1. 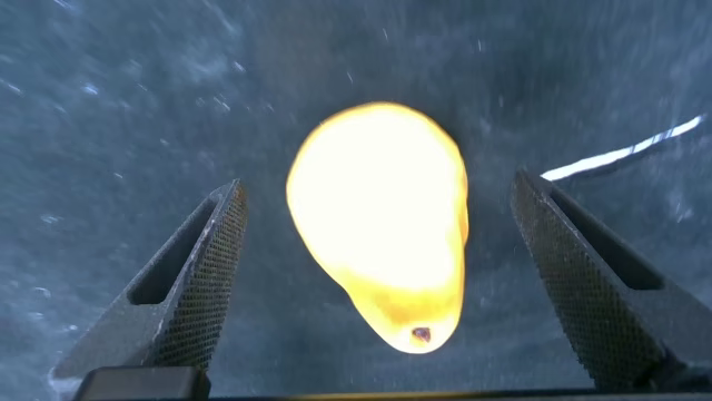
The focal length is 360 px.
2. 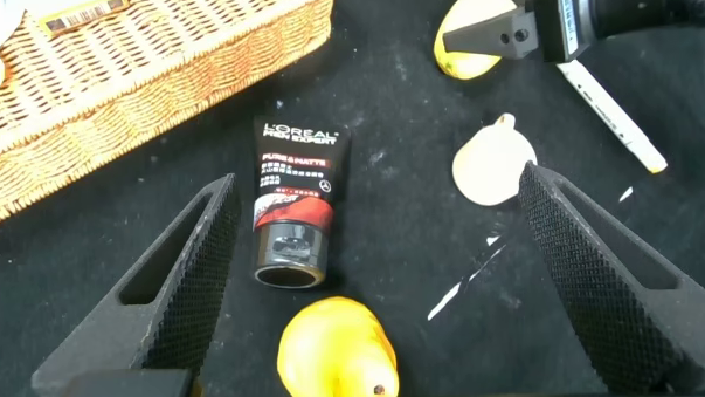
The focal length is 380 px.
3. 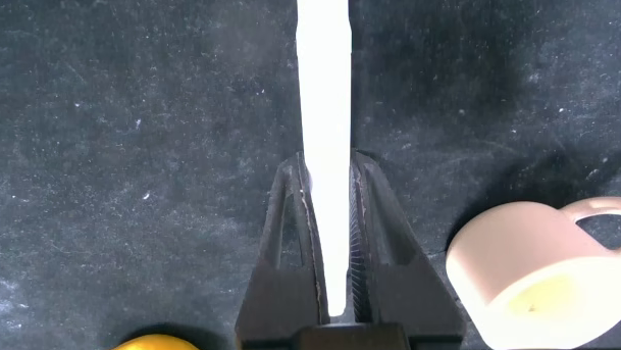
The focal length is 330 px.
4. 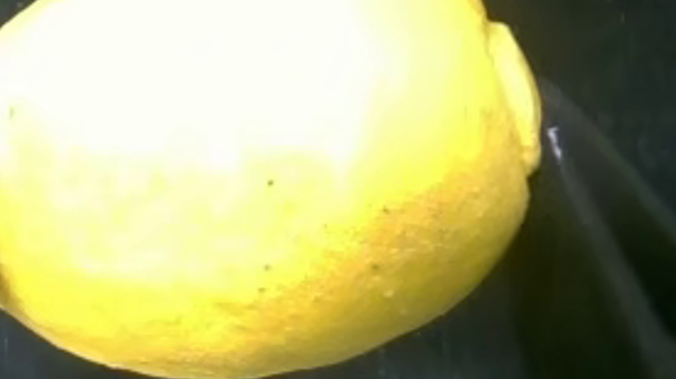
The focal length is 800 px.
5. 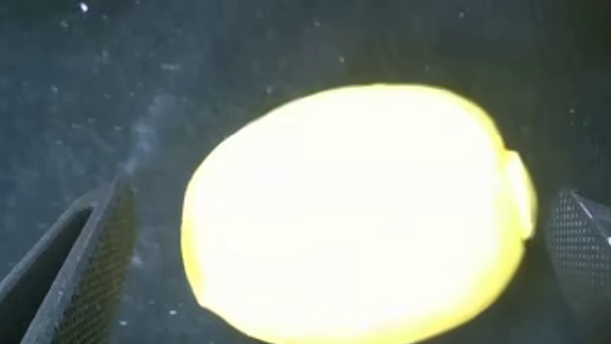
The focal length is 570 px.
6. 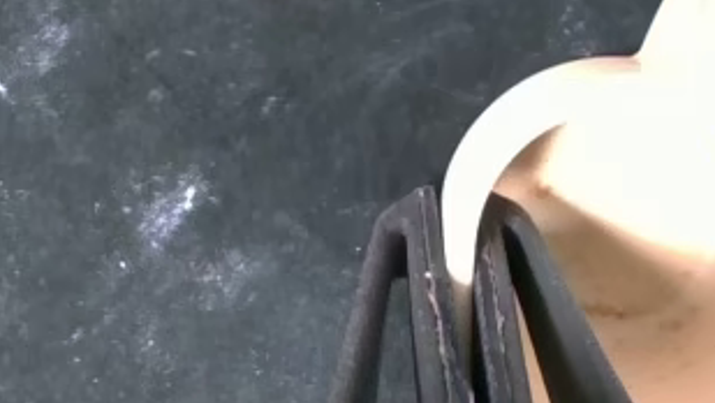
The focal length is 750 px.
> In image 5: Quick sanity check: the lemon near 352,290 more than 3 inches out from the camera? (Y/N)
Y
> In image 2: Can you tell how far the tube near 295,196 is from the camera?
Around 9.6 inches
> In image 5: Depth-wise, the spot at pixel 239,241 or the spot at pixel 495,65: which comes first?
The spot at pixel 239,241
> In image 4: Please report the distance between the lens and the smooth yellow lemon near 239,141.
Around 3.3 inches
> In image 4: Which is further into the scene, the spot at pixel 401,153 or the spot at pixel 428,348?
The spot at pixel 428,348
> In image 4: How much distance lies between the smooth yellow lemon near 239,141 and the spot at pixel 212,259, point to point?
Around 0.5 inches
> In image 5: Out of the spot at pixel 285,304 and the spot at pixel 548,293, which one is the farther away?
The spot at pixel 548,293
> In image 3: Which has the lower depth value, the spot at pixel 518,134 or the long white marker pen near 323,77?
The long white marker pen near 323,77
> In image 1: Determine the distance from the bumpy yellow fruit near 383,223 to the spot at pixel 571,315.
Around 2.1 inches
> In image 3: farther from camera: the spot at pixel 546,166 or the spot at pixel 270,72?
The spot at pixel 546,166
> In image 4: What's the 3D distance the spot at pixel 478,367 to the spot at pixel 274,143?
Around 3.4 inches
